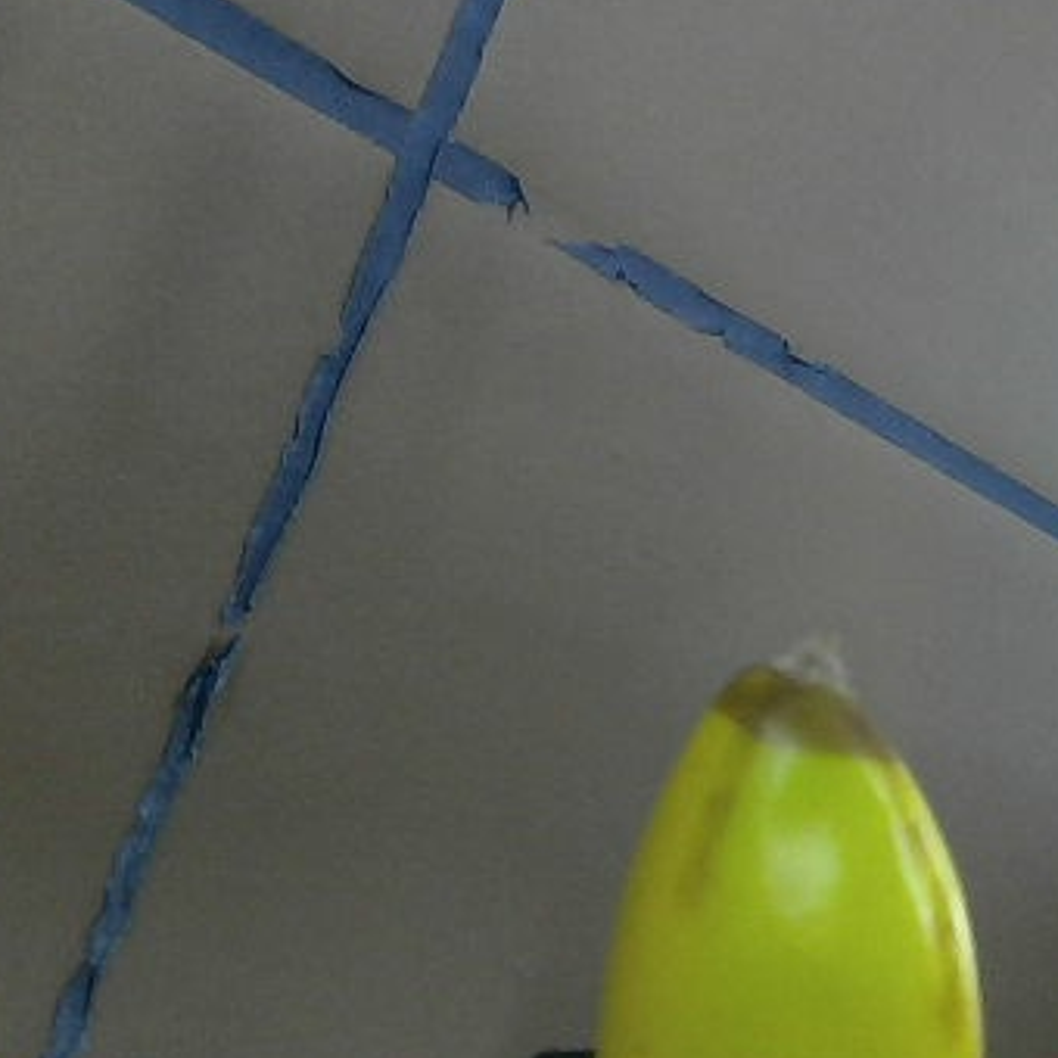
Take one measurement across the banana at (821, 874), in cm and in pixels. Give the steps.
True size ≈ 3.3 cm
Endpoints: (630, 874), (953, 874)
Size in the image = 953 − 630 = 323 px
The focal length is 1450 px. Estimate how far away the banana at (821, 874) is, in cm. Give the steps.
Distance = focal length × true size ÷ size in the image = 1450 × 3.3 ÷ 323 = 14.8 cm
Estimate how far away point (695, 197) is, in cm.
35.8
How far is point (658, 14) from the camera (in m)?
0.34
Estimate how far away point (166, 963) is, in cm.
28.2
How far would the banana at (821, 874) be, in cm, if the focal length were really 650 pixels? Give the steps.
Distance = focal length × true size ÷ size in the image = 650 × 3.3 ÷ 323 = 6.6 cm
